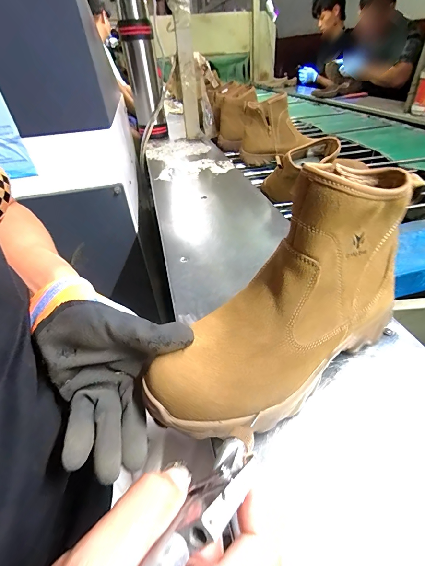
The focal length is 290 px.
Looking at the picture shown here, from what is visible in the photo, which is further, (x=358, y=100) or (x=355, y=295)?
(x=358, y=100)

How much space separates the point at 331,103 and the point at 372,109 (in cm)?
40.8

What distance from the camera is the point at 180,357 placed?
22.7 cm

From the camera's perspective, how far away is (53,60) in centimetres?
53.4

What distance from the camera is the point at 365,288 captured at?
0.822ft

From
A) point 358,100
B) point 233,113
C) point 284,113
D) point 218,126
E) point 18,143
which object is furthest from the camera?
point 358,100

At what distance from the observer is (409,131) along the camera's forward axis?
1.101 m

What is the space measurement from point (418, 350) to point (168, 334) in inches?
9.87

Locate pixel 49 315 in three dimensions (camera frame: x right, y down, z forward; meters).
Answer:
(-0.138, 0.028, 0.249)

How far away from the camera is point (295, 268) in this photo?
0.224 m

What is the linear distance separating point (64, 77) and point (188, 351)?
23.62 inches

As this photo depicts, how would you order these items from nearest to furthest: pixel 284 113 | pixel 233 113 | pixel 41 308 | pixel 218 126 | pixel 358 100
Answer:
pixel 41 308 → pixel 284 113 → pixel 233 113 → pixel 218 126 → pixel 358 100

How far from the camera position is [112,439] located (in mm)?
216

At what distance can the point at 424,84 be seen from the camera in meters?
1.075

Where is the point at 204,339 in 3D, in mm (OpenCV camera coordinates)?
(-7, 47, 242)

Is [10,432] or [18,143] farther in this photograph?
[18,143]

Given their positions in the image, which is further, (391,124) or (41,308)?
(391,124)

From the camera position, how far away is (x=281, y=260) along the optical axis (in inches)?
9.22

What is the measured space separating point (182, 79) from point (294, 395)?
1.159 metres

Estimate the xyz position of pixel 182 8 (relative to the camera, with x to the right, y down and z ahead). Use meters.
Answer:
(-0.094, -0.864, 0.914)

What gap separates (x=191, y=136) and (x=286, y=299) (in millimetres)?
1104

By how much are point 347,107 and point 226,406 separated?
5.958 feet

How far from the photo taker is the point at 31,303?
0.254 metres
